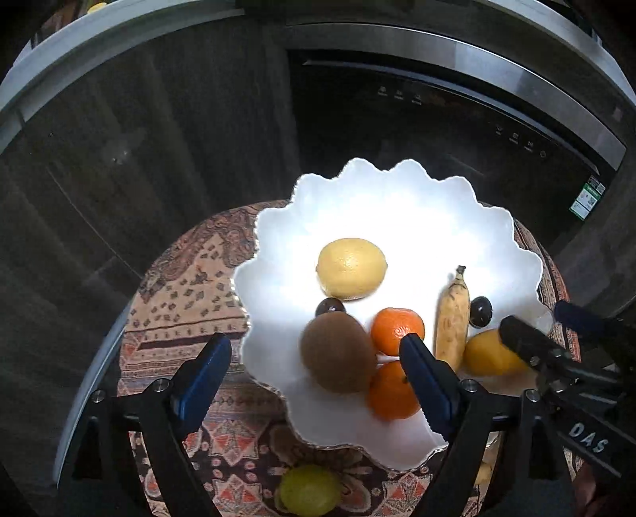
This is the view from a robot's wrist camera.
Relative to the camera, where is the lemon? Axes are x right, y down, z forward; units are cm.
[3.0, -0.1, 19.3]
Determine the 3D coordinates of the small spotted banana in the camera frame, defined as x right, y down, z forward, and express them in cm.
[12.0, 4.2, 18.5]
Tell me the coordinates of the brown kiwi in the camera's frame of reference, where the axes are x right, y down, z forward, in cm.
[1.5, 5.4, 15.4]
